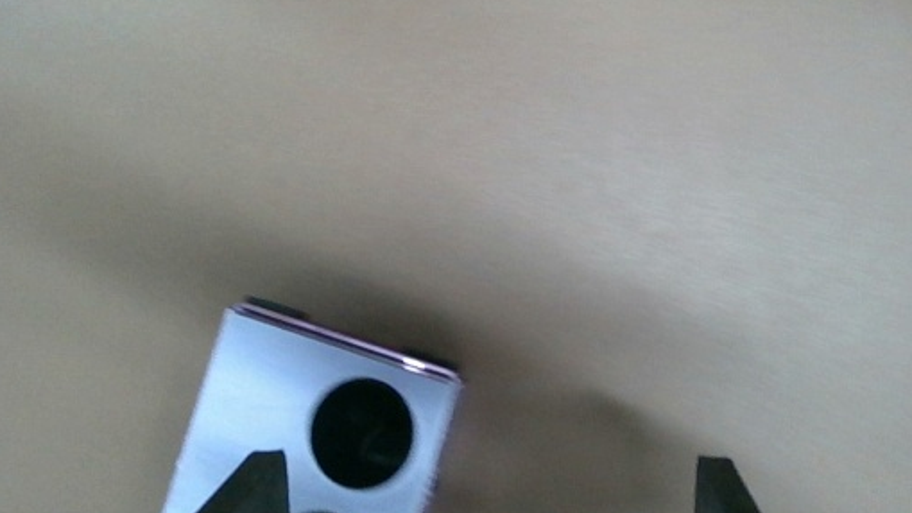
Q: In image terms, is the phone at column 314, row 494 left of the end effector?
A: yes
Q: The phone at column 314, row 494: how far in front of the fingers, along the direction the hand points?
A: approx. 25 mm
